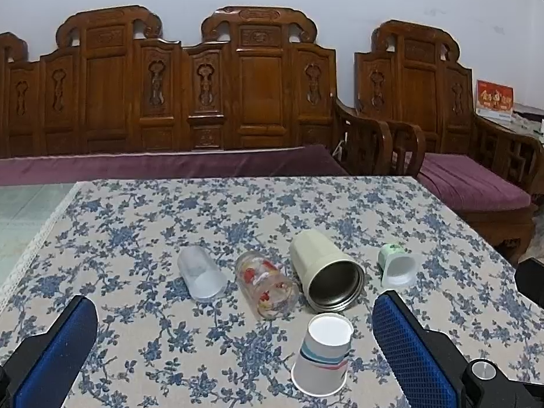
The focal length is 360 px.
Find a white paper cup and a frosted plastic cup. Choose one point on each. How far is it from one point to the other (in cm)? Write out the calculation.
White paper cup: pixel (318, 373), depth ≈ 36.0 cm
Frosted plastic cup: pixel (205, 281), depth ≈ 53.5 cm
Offset across the image ≈ 15.5 cm
Depth offset = 53.5 − 36.0 = 17.5 cm
Distance = √(offset across the image² + depth offset²) = √(15.5² + 17.5²) = 23.4 cm
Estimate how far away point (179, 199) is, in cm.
86.4
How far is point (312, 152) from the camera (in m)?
1.518
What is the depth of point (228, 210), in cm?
81.0
